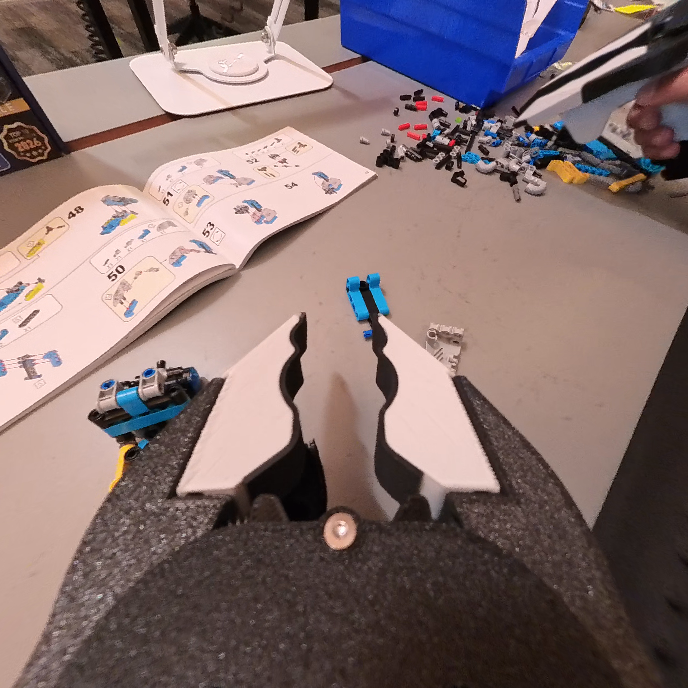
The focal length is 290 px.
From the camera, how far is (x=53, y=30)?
6.388ft

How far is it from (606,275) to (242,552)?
0.338 m

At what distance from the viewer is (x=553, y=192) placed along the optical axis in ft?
1.023

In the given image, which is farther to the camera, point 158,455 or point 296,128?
point 296,128

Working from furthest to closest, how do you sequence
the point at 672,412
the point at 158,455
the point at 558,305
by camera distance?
the point at 558,305, the point at 672,412, the point at 158,455

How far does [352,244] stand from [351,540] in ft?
0.759

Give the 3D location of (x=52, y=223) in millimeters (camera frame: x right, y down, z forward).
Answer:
(-213, -88, 211)

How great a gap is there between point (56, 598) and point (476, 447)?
0.602ft

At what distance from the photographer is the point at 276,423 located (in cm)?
7.7

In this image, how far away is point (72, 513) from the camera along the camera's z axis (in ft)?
0.465

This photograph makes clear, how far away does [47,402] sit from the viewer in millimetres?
166

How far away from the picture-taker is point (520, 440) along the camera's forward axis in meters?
0.073

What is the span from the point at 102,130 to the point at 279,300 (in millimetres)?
289

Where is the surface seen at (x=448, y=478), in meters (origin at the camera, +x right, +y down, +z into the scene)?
(0.023, 0.030, 0.064)

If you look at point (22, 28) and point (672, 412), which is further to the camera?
point (22, 28)

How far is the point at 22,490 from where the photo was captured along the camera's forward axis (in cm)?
14.5

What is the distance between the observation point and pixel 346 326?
0.208 m

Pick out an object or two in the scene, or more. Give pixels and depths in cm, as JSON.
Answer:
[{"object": "grey tabletop", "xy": [521, 260], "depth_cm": 25.6}, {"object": "small blue-and-black plastic brick assembly", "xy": [366, 296], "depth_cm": 21.4}]
